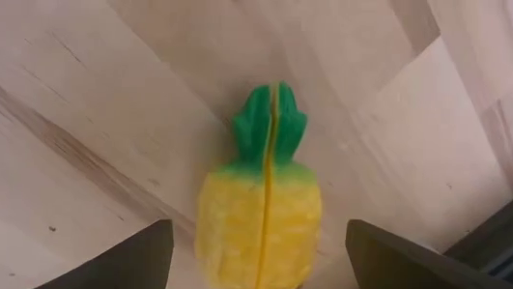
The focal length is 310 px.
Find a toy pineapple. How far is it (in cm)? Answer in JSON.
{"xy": [260, 199], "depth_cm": 10.6}
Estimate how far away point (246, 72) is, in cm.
12.6
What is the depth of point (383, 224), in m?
0.176
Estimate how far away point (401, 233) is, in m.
0.182
